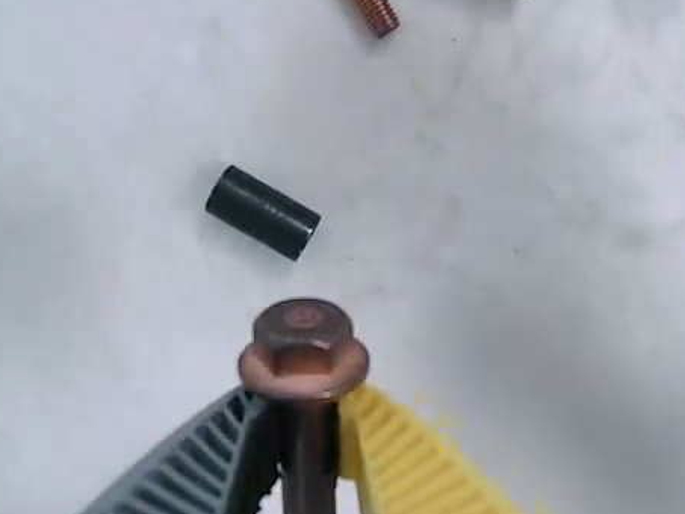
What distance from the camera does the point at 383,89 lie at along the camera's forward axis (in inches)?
8.79

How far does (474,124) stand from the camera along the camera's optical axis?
0.224 metres

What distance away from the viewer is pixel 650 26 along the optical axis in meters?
0.218

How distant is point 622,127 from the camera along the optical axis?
0.223 meters

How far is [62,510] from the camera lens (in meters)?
0.247

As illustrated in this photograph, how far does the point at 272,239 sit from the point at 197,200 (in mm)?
33

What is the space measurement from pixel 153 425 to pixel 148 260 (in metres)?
0.059

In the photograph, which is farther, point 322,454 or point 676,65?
point 676,65

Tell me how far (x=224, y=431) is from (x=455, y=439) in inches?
5.77

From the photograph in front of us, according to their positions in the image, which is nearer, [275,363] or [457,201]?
[275,363]

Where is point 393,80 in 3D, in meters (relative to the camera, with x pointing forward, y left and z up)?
(0.223, -0.017, 0.057)

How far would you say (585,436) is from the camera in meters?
0.238

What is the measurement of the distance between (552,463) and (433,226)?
0.311 ft

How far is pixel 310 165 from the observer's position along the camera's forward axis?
8.94 inches

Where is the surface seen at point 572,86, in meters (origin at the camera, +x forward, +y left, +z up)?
(0.221, -0.073, 0.054)

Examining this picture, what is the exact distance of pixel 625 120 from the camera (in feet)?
0.729

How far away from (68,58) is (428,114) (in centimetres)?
11.8

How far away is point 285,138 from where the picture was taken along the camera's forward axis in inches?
8.90

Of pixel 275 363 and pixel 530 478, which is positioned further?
pixel 530 478

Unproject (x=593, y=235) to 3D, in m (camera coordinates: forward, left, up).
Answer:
(0.228, -0.083, 0.007)

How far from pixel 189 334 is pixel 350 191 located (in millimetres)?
74
